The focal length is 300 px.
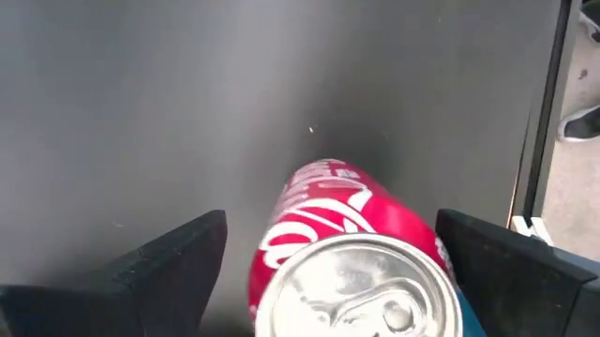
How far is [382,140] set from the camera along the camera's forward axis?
0.19m

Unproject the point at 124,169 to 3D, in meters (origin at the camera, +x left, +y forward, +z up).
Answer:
(0.118, 0.200, 0.001)

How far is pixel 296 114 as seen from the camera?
0.19 metres

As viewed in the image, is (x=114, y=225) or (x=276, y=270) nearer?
(x=276, y=270)

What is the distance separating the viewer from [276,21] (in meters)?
0.18

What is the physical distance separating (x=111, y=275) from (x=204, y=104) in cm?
14.8

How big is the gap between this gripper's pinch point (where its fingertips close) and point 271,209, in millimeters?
97

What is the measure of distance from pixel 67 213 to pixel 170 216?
0.07 metres

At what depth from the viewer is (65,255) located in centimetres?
21.1

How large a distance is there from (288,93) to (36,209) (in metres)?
0.19

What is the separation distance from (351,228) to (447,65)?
151 mm

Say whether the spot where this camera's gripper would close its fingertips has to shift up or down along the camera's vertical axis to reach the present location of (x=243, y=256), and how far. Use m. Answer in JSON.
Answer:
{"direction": "down", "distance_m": 0.039}

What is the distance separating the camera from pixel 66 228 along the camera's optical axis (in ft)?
0.68

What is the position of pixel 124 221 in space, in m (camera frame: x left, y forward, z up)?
(0.122, 0.206, -0.034)

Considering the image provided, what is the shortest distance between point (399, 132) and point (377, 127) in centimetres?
1.5

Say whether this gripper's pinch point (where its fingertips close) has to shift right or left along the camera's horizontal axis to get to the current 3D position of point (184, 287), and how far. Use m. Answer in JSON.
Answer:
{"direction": "left", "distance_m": 0.040}

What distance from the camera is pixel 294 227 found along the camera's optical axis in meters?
0.09

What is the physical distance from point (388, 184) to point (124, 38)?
0.19 m

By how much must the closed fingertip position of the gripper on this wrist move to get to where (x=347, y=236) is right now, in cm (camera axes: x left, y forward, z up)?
(-0.1, -3.2, 0.3)

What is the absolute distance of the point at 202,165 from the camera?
19.8cm

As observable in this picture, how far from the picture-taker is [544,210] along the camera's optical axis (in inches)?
7.85

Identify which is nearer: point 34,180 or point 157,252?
point 157,252

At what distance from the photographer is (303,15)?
18.2cm

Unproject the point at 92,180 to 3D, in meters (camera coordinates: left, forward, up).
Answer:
(0.141, 0.202, -0.005)

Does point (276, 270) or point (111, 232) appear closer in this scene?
point (276, 270)
